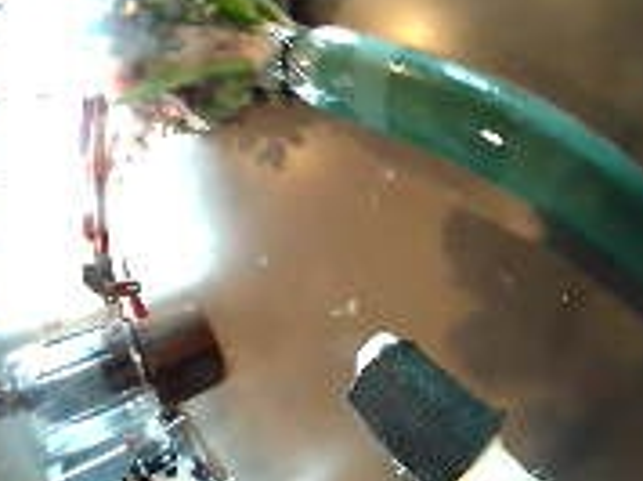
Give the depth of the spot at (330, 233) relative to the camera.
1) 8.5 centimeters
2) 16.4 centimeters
2
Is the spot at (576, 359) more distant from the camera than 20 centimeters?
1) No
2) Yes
1
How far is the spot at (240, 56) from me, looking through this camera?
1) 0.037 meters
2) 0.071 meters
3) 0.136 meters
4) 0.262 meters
3
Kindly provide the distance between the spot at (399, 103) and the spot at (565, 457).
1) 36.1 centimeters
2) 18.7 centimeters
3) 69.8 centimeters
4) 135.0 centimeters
2
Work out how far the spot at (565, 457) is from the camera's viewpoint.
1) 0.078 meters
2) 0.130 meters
1
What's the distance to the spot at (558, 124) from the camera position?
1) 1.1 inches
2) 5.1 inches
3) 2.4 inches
3
